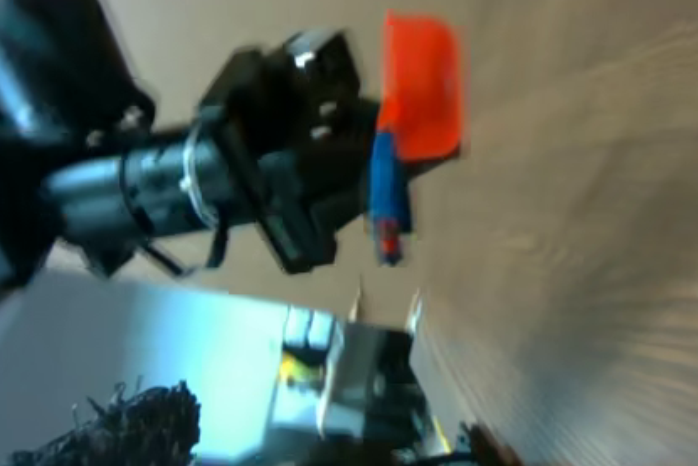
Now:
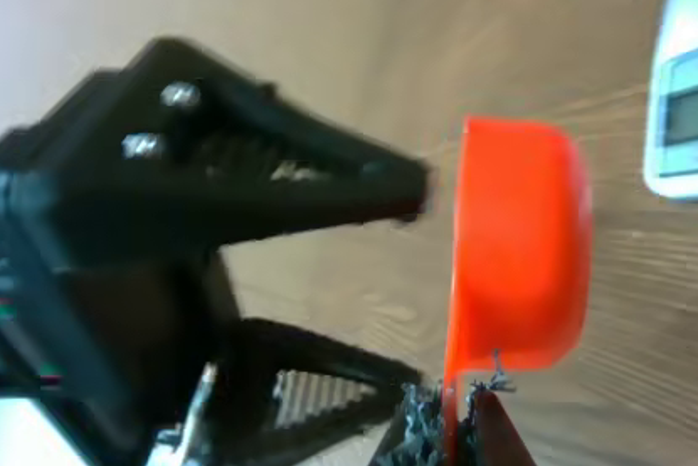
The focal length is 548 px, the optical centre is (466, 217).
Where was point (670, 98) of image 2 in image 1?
out of view
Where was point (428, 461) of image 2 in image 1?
on the gripper
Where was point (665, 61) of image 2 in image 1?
out of view
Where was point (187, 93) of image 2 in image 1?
moved
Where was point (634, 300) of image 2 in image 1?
out of view
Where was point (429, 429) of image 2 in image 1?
on the gripper
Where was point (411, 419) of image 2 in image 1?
on the gripper
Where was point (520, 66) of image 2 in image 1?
out of view
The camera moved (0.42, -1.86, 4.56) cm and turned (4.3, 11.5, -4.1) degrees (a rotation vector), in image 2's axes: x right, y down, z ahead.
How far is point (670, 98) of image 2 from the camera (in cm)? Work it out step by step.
Match in image 1: out of view, so can't triangulate
Depth ≈ 24.4 cm
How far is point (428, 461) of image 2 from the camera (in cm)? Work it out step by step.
Match in image 1: it moves with the camera, so can't triangulate
Depth ≈ 6.7 cm
